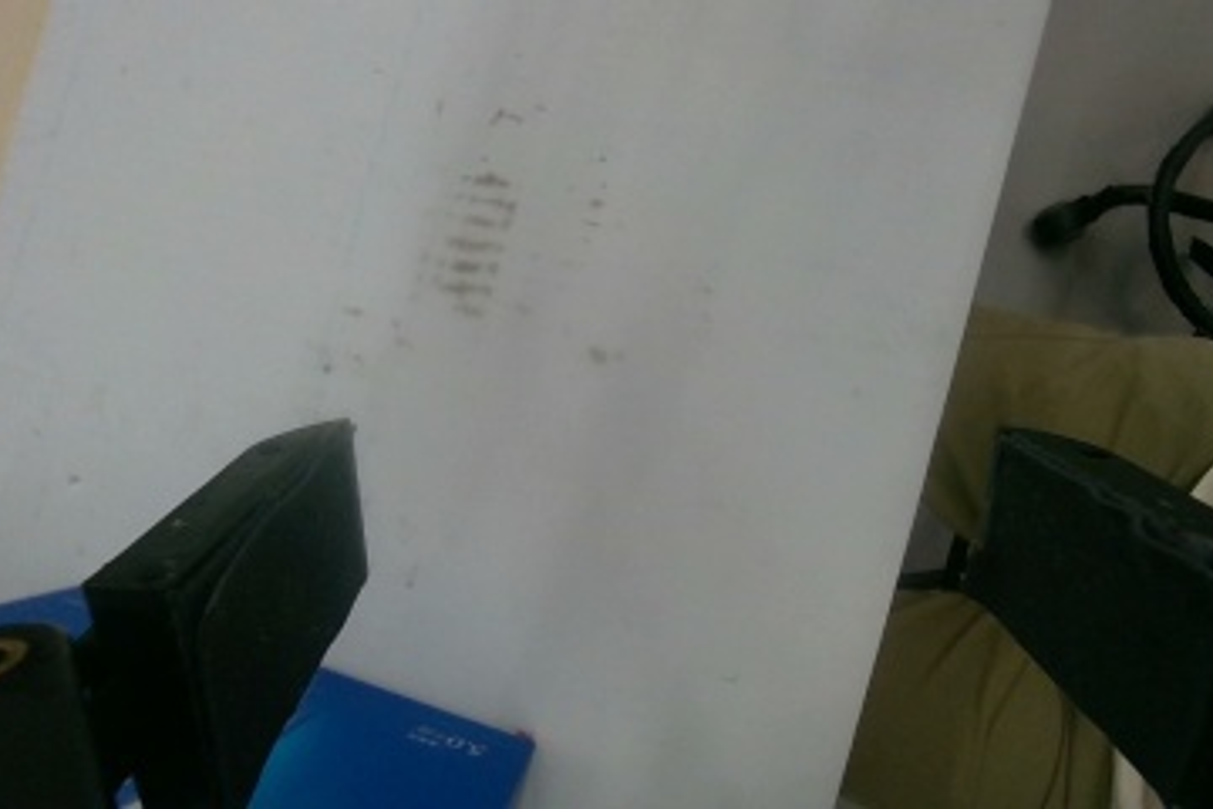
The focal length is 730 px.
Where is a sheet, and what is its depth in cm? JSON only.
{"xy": [689, 305], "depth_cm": 35.5}
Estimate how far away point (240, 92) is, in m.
0.383
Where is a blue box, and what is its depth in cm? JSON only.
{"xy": [385, 760], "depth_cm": 29.9}
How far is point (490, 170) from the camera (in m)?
0.368
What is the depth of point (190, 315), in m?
0.379
